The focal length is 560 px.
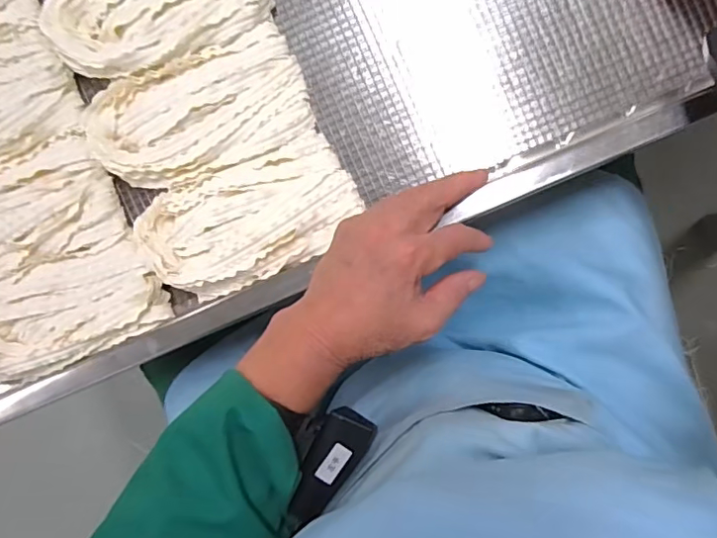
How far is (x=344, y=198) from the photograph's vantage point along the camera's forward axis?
1.306 ft

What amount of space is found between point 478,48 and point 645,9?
0.117m

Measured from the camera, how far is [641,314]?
0.403 metres

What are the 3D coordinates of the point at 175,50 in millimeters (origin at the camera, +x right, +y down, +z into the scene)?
(-128, -153, 407)

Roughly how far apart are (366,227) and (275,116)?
0.373ft

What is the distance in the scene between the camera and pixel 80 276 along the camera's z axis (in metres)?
0.422

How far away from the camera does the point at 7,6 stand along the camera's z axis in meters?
0.428

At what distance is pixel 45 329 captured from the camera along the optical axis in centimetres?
42.5

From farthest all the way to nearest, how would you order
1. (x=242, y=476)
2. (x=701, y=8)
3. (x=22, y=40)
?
(x=22, y=40)
(x=701, y=8)
(x=242, y=476)

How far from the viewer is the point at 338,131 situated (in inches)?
16.41

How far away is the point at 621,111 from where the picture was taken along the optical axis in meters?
0.396

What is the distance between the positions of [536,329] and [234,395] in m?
0.236

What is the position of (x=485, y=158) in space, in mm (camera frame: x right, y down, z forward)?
(93, -80, 411)

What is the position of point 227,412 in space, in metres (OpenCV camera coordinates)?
(-0.074, 0.082, 0.322)

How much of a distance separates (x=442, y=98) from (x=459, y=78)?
0.063 feet

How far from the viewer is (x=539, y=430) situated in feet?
1.093

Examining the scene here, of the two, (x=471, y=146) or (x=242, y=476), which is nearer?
(x=242, y=476)

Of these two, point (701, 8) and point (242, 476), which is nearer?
point (242, 476)

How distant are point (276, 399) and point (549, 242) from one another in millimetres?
248

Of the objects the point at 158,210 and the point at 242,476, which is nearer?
the point at 242,476

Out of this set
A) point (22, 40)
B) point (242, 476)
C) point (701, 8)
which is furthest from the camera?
point (22, 40)

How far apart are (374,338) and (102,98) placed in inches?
10.60

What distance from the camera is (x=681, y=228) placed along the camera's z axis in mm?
1012
